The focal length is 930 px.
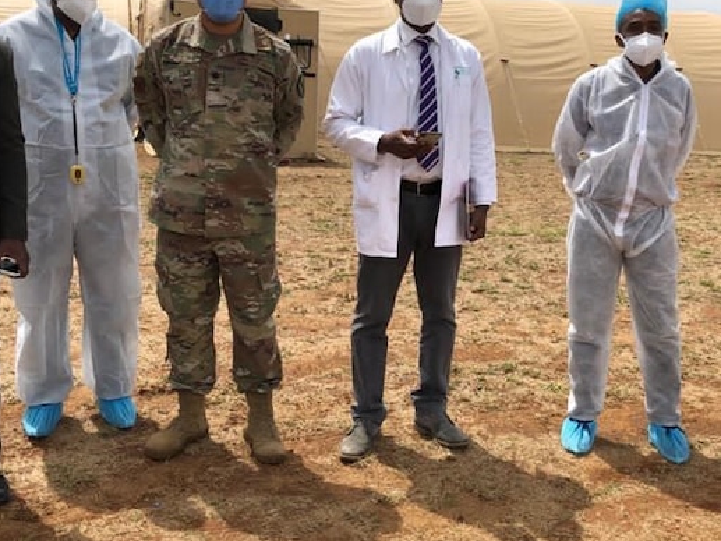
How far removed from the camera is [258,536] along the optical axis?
3176mm

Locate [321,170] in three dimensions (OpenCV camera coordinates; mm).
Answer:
(-535, -1384, 13021)

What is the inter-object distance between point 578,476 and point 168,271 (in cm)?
178

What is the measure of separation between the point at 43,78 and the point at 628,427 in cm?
285

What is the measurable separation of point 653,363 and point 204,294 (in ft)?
5.99

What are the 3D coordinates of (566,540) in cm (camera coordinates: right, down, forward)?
(71, 93, 316)

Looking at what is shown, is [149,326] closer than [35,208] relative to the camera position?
No

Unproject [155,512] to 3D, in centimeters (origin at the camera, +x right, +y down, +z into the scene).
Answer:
(-71, 85, 334)

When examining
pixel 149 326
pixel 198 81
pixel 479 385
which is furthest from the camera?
pixel 149 326

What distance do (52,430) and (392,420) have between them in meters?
1.44

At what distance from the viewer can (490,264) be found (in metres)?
7.36

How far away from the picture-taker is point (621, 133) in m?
3.59

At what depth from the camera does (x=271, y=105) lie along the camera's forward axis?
11.5ft

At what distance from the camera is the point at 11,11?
16151 mm

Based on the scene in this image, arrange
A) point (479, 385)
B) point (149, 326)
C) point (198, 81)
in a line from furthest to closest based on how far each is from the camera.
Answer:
point (149, 326)
point (479, 385)
point (198, 81)

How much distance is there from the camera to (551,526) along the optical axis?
325 cm

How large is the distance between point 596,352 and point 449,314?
24.7 inches

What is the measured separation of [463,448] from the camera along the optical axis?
389 cm

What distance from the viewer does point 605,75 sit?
11.9 ft

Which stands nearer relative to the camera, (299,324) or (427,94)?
(427,94)

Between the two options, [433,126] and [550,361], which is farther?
[550,361]

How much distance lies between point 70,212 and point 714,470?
9.15ft

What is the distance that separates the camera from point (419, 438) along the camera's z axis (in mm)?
3999
